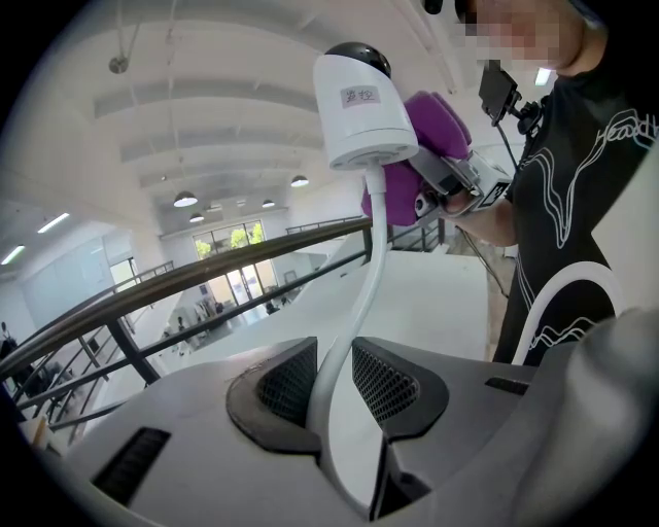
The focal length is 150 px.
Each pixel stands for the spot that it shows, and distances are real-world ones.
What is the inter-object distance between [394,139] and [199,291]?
9.05 metres

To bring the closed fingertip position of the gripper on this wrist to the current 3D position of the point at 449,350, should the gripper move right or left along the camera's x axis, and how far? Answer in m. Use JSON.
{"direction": "right", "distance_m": 0.275}

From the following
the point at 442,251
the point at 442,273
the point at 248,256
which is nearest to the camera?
the point at 248,256

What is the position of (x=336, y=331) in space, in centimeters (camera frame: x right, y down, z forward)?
(0.1, 22.6, 47.6)

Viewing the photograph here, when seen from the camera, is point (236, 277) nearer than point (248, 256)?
No

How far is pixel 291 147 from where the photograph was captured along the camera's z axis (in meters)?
4.45

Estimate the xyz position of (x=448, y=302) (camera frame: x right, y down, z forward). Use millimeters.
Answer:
(415, 150, 496)

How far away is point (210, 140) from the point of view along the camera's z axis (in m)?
2.74

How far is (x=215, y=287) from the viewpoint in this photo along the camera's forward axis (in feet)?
22.10

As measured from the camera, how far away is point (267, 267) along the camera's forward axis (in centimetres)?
868.8

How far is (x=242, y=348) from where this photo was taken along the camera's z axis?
0.43 m

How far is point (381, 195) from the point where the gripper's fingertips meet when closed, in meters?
0.12

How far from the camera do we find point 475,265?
2.295 feet

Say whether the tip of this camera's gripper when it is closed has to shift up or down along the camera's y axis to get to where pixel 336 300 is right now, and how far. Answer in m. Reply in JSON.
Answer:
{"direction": "down", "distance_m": 0.116}

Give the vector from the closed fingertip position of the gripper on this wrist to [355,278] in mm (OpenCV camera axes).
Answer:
(100, 39, 738)

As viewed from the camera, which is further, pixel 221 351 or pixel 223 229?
pixel 223 229

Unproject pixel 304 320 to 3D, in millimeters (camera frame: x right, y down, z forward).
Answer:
(-120, 223, 562)

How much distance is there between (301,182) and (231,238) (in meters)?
4.81

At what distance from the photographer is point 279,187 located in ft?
23.39

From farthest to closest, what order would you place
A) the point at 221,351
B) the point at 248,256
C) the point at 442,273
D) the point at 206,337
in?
the point at 206,337 > the point at 442,273 > the point at 248,256 > the point at 221,351

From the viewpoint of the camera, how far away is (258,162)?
4.76 metres

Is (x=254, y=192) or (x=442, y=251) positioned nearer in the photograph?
(x=442, y=251)

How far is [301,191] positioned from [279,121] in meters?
3.73

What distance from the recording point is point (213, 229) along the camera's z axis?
6188 mm

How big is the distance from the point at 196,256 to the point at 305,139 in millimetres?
6913

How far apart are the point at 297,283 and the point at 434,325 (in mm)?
642

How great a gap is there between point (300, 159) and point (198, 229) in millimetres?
5568
